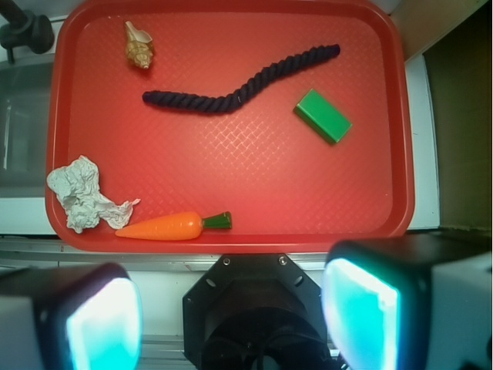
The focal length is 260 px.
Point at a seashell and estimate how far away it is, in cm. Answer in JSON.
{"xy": [140, 45], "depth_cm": 25.9}
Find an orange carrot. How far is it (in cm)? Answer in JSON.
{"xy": [165, 227], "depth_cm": 26.4}
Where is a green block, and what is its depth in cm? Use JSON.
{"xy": [323, 116], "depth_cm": 27.6}
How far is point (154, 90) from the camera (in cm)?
27.2
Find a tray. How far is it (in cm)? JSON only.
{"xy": [232, 169], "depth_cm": 28.4}
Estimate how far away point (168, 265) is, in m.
0.28
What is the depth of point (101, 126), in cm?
28.4
